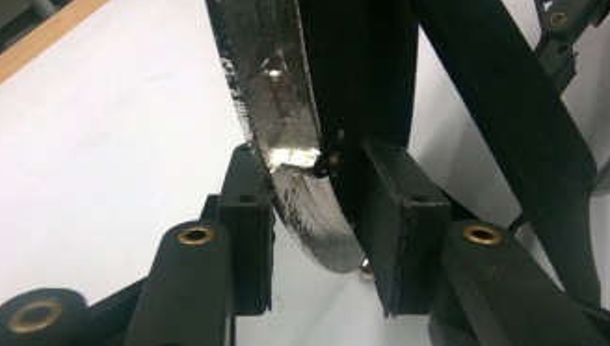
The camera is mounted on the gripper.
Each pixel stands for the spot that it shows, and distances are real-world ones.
Tell me the distance between the spot at <380, 341> and the spot at <294, 272>.

1.8 inches

Say the depth of the spot at <145, 270>.

7.2 inches

What's the range from the camera to the spot at <380, 341>?

5.8 inches

Need depth of the spot at <294, 272> from the camera.

6.7 inches

Please give distance of the spot at <192, 155> from the spot at <147, 8>.

8.3 inches

Quick check: how far is the spot at <25, 13> from the spot at <145, 270>?

73.4 inches

What's the camera's distance to the spot at <192, 155>?

9.0 inches

